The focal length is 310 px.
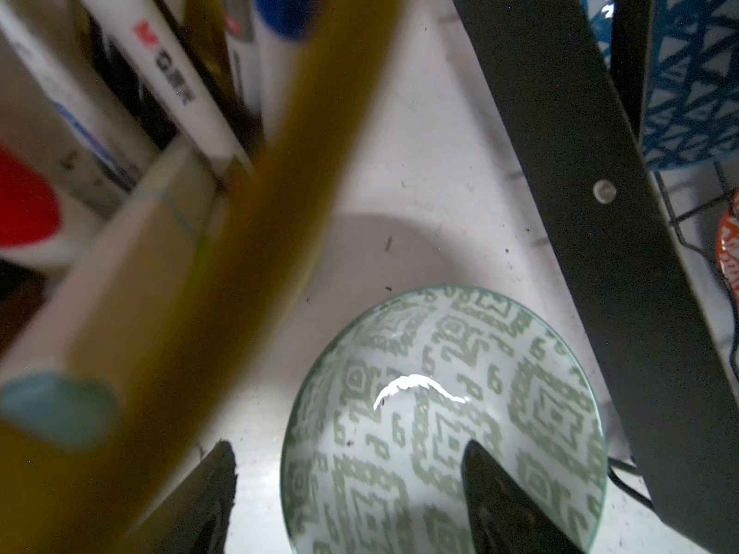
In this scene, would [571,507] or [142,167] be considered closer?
[142,167]

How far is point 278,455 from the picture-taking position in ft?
0.510

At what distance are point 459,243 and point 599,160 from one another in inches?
2.68

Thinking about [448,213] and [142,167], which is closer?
[142,167]

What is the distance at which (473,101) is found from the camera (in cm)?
17.5

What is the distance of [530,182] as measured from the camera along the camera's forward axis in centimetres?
15.1

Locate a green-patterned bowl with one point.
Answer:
[441,382]

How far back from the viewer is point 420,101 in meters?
0.170

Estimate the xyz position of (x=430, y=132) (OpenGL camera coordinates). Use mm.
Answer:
(32, 74, -171)

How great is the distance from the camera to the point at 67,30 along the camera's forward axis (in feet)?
0.184

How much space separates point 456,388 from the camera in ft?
0.441

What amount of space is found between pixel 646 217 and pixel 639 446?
0.334 ft

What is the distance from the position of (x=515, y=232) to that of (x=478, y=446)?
0.122 meters

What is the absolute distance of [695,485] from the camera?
13.3 centimetres

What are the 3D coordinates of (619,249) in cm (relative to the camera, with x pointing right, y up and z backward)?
(9.3, 1.0, -12.4)

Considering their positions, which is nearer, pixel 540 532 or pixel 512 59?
pixel 540 532

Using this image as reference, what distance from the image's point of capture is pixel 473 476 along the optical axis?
86 mm

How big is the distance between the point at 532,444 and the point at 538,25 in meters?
0.147
